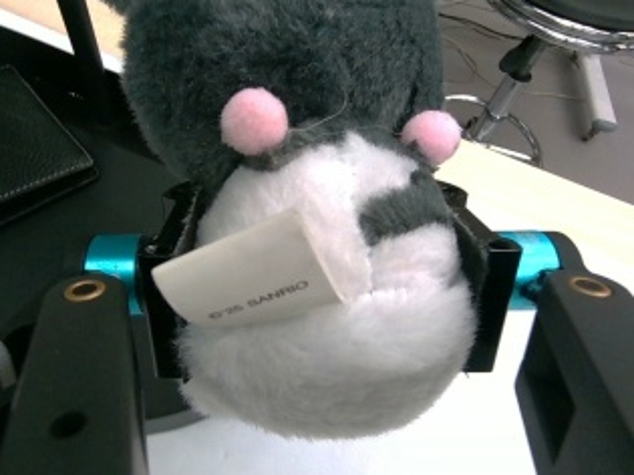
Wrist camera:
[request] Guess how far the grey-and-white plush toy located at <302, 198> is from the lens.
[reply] ~7.0 centimetres
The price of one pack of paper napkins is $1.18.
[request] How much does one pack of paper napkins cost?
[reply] $1.18
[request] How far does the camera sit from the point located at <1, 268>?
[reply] ~18.0 centimetres
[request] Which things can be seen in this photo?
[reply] A dark grey and white plush toy with a white tag, a black leather-like item, a table, and part of a chair or stool with a metal ring.
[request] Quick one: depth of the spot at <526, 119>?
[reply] ~139.4 centimetres
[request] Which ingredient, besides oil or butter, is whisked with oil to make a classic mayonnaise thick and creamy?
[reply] Egg yolk
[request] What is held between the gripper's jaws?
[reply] A plush toy
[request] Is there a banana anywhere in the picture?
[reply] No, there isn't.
